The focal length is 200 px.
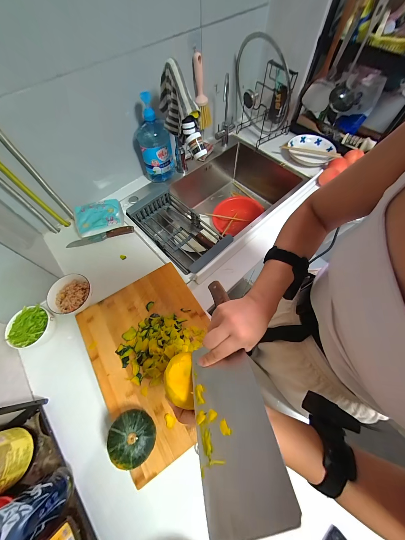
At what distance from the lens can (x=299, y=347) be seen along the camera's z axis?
1.169 ft

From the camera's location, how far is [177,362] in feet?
1.030

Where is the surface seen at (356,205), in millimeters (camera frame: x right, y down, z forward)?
(228, -95, 292)

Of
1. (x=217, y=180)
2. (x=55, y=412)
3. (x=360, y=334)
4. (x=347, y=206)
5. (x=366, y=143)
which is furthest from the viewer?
(x=217, y=180)

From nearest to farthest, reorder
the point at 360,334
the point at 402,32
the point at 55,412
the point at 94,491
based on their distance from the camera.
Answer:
the point at 360,334, the point at 94,491, the point at 55,412, the point at 402,32

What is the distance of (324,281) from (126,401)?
0.484 metres

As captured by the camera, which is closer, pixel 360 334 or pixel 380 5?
pixel 360 334

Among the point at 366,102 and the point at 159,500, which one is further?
the point at 366,102

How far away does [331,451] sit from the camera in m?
0.245

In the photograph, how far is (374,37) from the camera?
57.8 cm

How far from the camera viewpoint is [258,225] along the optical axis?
650mm

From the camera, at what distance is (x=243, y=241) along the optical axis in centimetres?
62.8

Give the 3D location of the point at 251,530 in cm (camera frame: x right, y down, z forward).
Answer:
(4.0, 21.2, 16.0)

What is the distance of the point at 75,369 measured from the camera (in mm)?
585

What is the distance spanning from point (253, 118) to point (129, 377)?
3.652 feet

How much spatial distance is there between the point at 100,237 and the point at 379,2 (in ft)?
3.394

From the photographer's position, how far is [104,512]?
1.273ft

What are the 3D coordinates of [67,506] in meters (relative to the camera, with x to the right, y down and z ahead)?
(-0.264, 0.463, 0.386)

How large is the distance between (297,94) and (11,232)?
45.49 inches

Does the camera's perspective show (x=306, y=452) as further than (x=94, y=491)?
No

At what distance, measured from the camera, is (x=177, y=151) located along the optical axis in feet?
2.450

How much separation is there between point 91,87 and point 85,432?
98.6 cm

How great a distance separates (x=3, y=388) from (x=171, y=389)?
0.416 m
